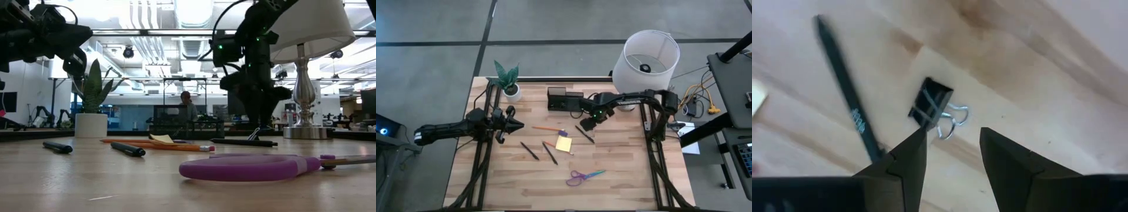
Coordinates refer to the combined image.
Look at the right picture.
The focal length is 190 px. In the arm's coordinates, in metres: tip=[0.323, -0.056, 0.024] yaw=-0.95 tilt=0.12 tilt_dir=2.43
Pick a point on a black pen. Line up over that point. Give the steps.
Black pen: pixel (851, 96)
Where the gripper would land: (959, 114)
Offset right in the image ~ -0.077 m
Offset up in the image ~ 0.013 m
Image right, in the arm's axes = (cos(yaw), sin(yaw)) = (cos(-0.95), sin(-0.95)) = (0.582, -0.813)
Image up, in the arm's axes = (-sin(yaw), cos(yaw)) = (0.813, 0.582)
Move = offset right * image right + offset up * image up = -0.077 * (0.582, -0.813) + 0.013 * (0.813, 0.582) = (-0.034, 0.070) m
Goal = tip + move = (0.323, -0.056) + (-0.034, 0.070) = (0.289, 0.014) m
Length of the move = sqrt((-0.034)**2 + 0.070**2) = 0.078 m
Lined up before moving (within 0.02 m)? 0.078 >= 0.02, so no
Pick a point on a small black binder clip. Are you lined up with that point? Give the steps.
Small black binder clip: pixel (930, 105)
Where the gripper would land: (959, 114)
Offset right in the image ~ -0.019 m
Offset up in the image ~ 0.011 m
Image right, in the arm's axes = (cos(yaw), sin(yaw)) = (cos(-0.95), sin(-0.95)) = (0.582, -0.813)
Image up, in the arm's axes = (-sin(yaw), cos(yaw)) = (0.813, 0.582)
Move = offset right * image right + offset up * image up = -0.019 * (0.582, -0.813) + 0.011 * (0.813, 0.582) = (-0.002, 0.022) m
Goal = tip + move = (0.323, -0.056) + (-0.002, 0.022) = (0.321, -0.034) m
Length of the move = sqrt((-0.002)**2 + 0.022**2) = 0.022 m
Lined up (within 0.02 m)? 0.022 >= 0.02, so no
